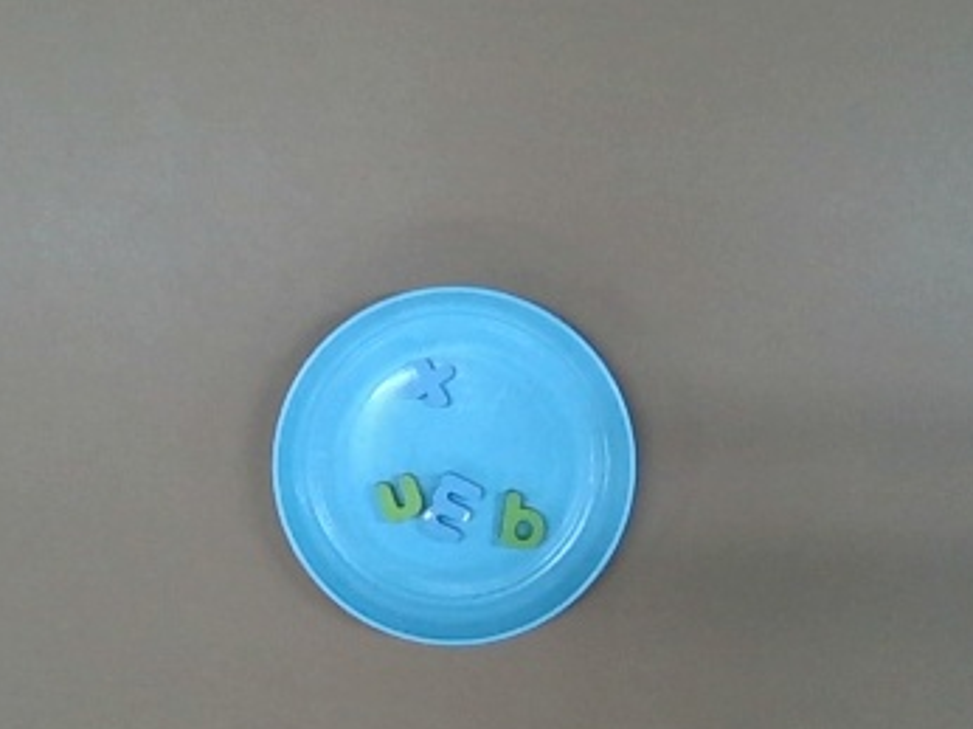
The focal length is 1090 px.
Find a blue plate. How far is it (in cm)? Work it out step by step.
Position in the image: (456, 432)
Edges: (274, 465), (634, 465)
Size in the image = 634 - 274 = 360 px
Real size ~ 19.9 cm
Distance from the camera = focal length * real size / size in the image = 1090 * 19.9 / 360 = 60.3 cm
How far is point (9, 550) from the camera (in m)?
0.63
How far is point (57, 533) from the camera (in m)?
0.63
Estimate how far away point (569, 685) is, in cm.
63.8
